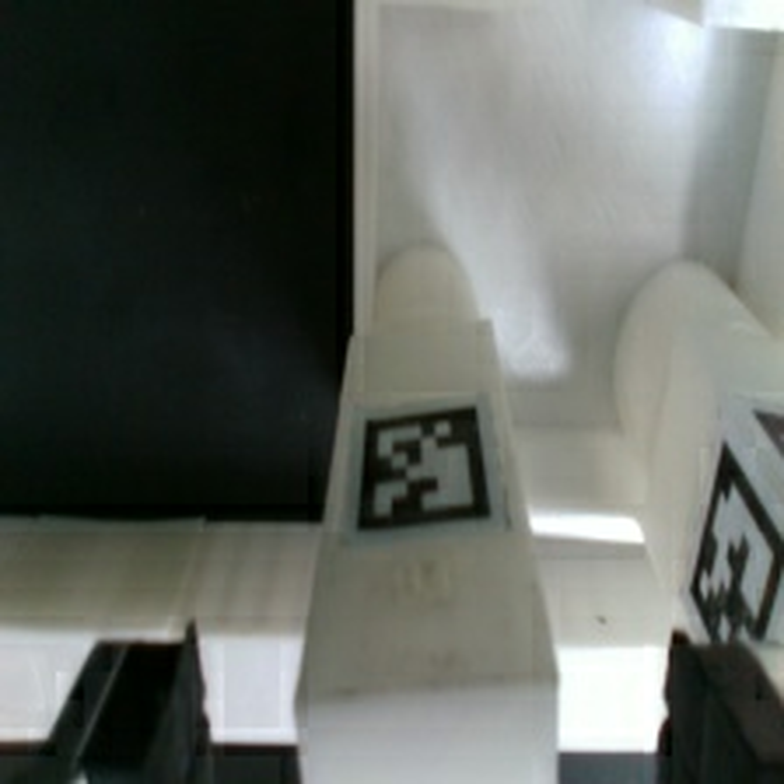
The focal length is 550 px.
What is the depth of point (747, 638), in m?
0.096
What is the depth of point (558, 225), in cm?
14.4
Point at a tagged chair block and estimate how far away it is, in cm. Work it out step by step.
Position in the image: (428, 491)
Edges: (320, 551), (533, 551)
Size in the image = 533 - 320 = 213 px
Physical size: about 3.1 cm
Distance = focal length * physical size / size in the image = 550 * 3.1 / 213 = 8.0 cm
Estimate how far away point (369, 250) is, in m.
0.126
